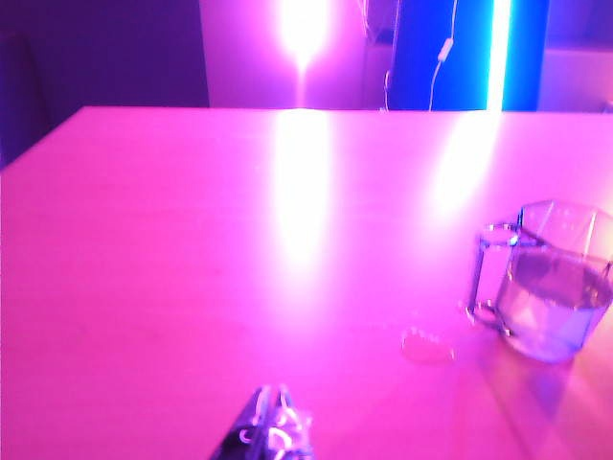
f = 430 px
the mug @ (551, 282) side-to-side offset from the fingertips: right: 16.8 cm
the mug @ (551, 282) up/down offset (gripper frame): down: 9.5 cm
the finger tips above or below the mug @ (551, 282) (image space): below
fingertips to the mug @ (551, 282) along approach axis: 18.0 cm
